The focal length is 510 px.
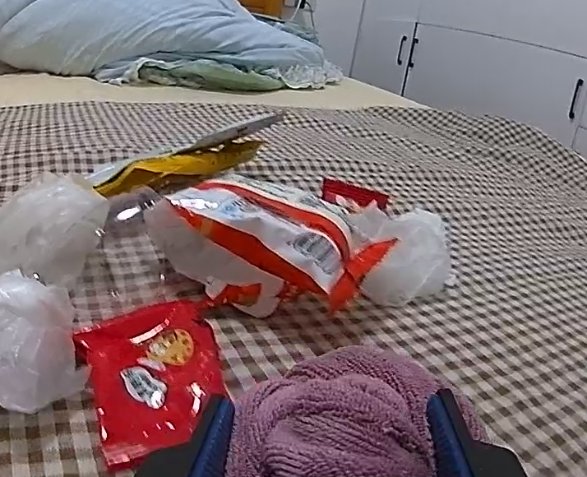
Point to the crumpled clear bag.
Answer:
(13, 350)

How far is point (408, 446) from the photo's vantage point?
10.2 cm

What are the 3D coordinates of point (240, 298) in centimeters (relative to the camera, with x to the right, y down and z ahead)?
(-2.7, 3.0, 25.0)

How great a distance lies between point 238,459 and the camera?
10.6 cm

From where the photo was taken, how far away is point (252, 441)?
107 mm

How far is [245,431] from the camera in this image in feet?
0.36

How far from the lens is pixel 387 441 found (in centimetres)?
10.1

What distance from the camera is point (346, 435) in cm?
10.2

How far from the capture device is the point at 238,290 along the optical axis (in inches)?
9.83

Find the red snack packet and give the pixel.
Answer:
[153,375]

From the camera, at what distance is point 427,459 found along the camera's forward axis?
99 mm
